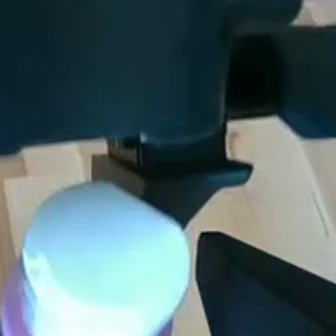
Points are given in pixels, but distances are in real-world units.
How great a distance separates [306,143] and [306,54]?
215 millimetres

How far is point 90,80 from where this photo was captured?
0.250 ft

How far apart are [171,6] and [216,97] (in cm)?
1.5

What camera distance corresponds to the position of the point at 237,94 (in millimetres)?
156

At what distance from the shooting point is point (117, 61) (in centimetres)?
7.7

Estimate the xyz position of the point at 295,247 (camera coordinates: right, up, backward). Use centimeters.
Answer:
(6.5, -4.2, -32.4)

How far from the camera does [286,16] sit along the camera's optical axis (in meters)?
0.09

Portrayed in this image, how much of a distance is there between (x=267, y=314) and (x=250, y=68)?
0.08m

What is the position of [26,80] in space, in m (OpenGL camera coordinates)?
(-0.019, 0.012, -0.073)

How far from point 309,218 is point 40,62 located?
11.05 inches

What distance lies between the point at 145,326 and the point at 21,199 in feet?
0.66

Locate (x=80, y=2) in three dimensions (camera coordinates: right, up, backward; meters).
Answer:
(-0.011, 0.021, -0.072)

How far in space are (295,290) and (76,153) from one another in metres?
0.22

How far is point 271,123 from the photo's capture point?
0.35 metres

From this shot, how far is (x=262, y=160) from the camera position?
0.34m

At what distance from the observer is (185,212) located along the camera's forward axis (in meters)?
0.14

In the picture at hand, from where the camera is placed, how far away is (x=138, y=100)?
8.0 centimetres

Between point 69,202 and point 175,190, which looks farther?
point 175,190

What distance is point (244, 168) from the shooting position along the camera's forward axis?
14.2cm
